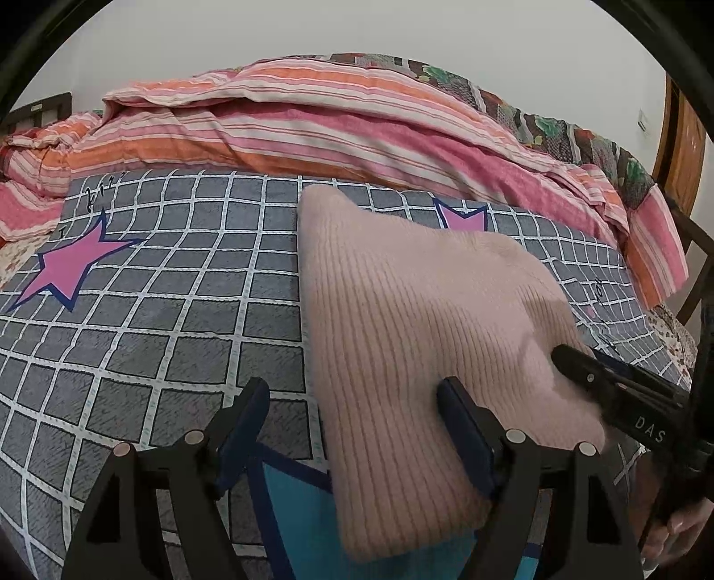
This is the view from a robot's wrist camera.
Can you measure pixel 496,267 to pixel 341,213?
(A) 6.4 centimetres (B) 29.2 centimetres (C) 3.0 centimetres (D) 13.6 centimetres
D

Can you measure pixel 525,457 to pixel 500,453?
0.8 centimetres.

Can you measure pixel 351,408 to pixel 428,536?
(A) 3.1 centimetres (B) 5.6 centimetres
B

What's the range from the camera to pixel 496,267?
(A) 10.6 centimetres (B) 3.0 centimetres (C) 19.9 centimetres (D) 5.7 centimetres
C

